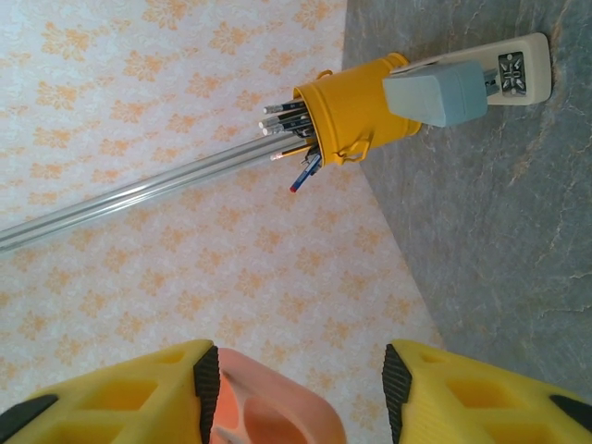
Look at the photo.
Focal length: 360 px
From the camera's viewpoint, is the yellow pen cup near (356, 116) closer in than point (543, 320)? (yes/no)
No
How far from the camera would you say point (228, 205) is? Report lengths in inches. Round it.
Around 30 inches
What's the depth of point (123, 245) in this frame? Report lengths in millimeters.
Around 745 millimeters
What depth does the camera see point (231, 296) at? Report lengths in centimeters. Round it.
Around 70 centimeters
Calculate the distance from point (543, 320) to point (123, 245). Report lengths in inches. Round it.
Around 28 inches
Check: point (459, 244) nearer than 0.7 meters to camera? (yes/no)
Yes
